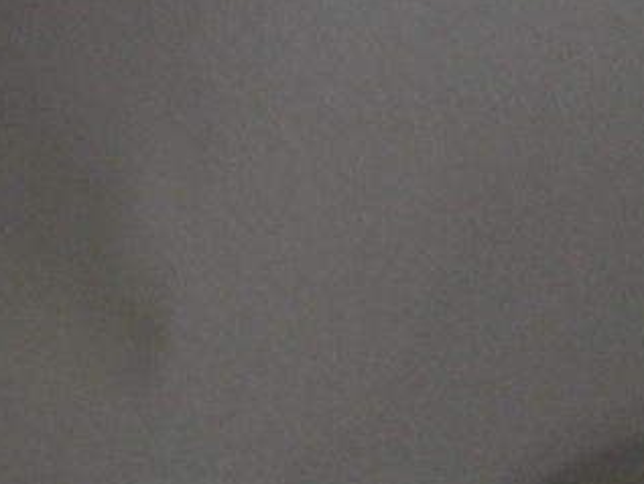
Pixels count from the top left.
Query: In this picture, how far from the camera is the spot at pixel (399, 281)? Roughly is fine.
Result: The spot at pixel (399, 281) is at a depth of 24 cm.
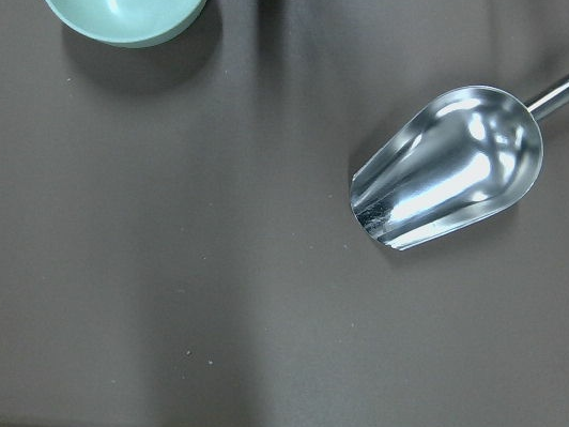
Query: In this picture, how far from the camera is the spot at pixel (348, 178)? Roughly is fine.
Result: The spot at pixel (348, 178) is at a depth of 40 cm.
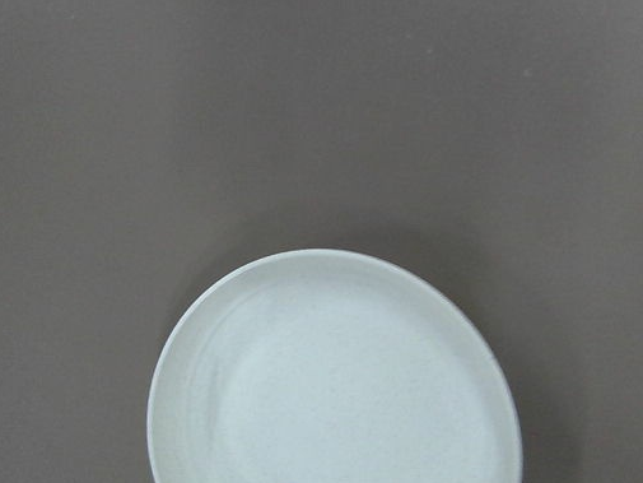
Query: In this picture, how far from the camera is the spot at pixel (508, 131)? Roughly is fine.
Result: The spot at pixel (508, 131) is at a depth of 30 cm.
